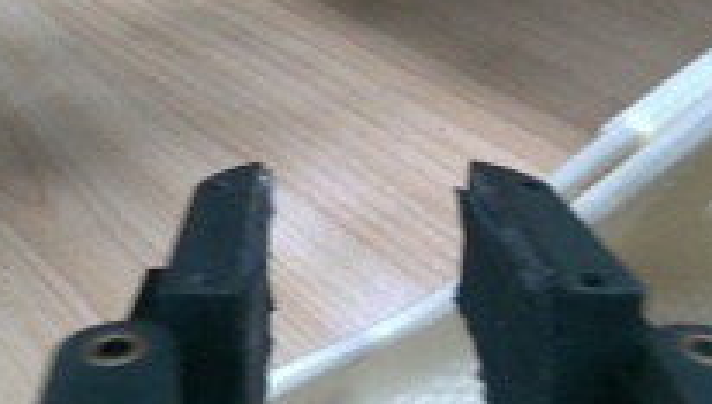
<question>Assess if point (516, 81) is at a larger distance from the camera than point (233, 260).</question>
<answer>yes</answer>
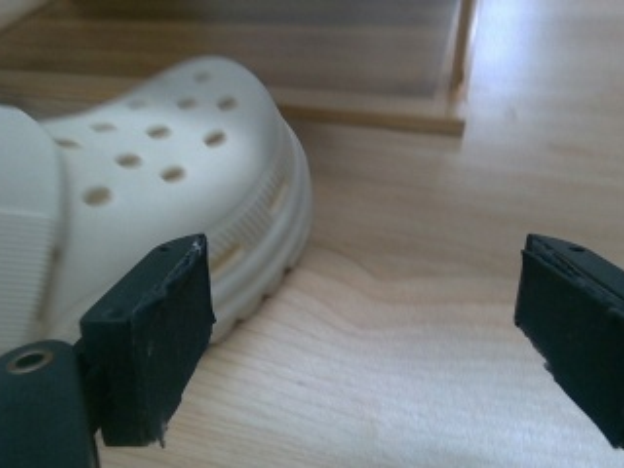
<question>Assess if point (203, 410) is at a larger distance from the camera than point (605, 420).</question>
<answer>yes</answer>
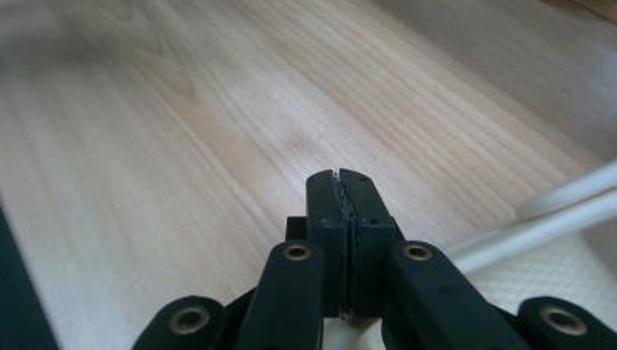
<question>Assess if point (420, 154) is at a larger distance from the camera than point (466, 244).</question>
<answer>yes</answer>
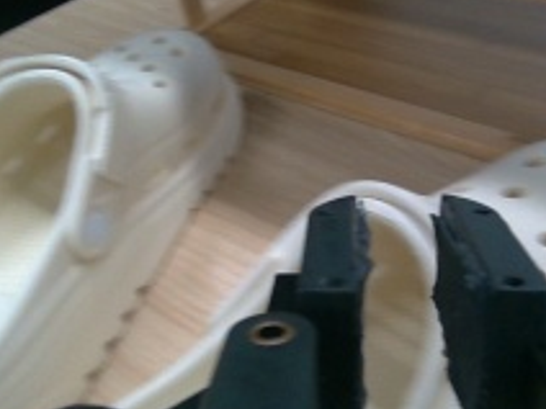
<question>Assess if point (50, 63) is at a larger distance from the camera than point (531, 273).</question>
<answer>yes</answer>
